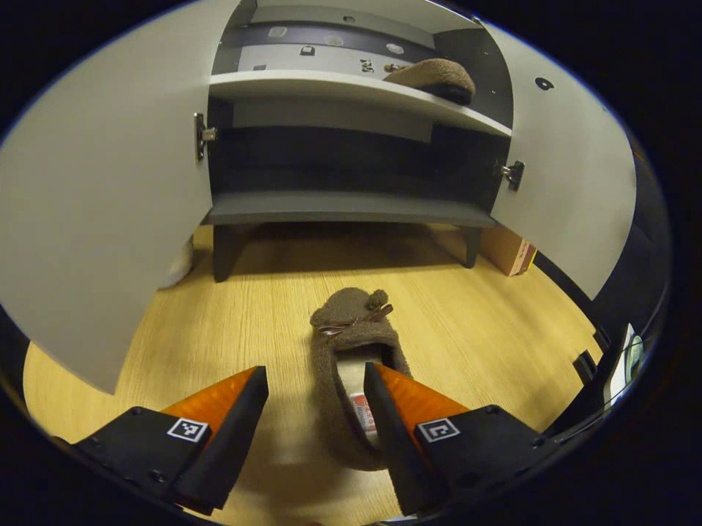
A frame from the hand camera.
the wooden floor near [199, 329] camera depth (mm):
228
distance camera to the shoe cabinet near [353, 207] (mm):
293
the point at [417, 114] depth (from camera) (mm):
361
camera depth of the point at [289, 261] (mm):
370
Distance (the wooden floor near [199, 329], the shoe cabinet near [353, 207]) (mm):
260
